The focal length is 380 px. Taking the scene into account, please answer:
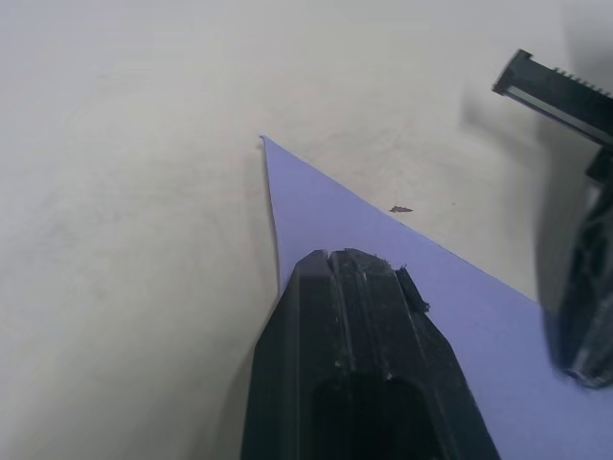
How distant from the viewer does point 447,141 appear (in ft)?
0.455

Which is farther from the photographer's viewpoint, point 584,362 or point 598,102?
point 598,102

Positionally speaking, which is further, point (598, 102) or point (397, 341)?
point (598, 102)

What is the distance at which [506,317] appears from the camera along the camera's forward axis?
98 millimetres

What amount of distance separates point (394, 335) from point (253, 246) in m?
0.052

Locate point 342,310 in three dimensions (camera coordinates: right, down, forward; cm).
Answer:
(0.6, 1.4, 6.5)

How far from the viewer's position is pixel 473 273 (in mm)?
105

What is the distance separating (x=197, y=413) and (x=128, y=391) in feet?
0.049

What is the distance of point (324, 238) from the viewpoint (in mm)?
102

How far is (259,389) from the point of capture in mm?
63

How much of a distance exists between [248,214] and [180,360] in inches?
1.77

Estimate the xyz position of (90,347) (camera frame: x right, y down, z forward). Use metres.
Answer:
(-0.048, 0.026, 0.082)

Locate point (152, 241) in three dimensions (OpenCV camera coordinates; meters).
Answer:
(-0.042, 0.003, 0.102)

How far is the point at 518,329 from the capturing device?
0.315 ft

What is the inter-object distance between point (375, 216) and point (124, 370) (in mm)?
75

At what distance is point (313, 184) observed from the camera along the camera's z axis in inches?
4.41

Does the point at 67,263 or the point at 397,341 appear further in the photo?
the point at 67,263

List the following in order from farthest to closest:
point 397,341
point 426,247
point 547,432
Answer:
point 426,247 → point 547,432 → point 397,341

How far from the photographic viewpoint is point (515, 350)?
0.303ft

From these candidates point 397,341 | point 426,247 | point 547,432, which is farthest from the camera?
point 426,247

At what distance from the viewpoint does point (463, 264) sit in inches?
4.17

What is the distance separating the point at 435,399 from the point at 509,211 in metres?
0.090
